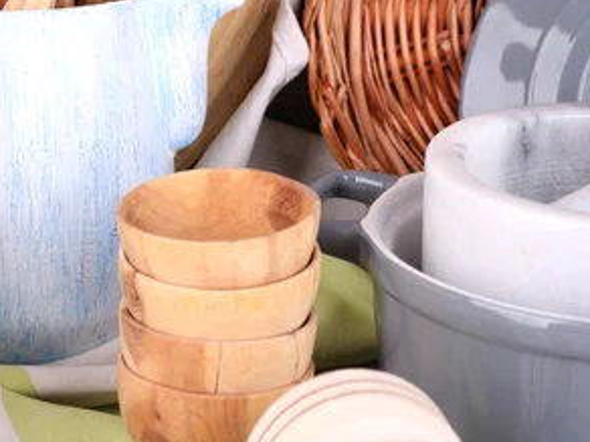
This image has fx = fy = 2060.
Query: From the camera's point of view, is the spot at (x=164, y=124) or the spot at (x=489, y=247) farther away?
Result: The spot at (x=164, y=124) is the more distant one.
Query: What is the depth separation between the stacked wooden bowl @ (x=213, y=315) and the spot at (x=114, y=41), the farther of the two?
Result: Looks like 11 centimeters.
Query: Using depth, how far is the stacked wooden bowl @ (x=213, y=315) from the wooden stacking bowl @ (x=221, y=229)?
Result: About 5 centimeters.
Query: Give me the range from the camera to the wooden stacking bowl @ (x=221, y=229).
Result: Maybe 75 centimeters.
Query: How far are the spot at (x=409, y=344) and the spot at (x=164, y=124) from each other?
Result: About 16 centimeters.
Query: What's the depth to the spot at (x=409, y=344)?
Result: It's about 72 centimeters away.
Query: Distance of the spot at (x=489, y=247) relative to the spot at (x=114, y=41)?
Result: My estimate is 19 centimeters.
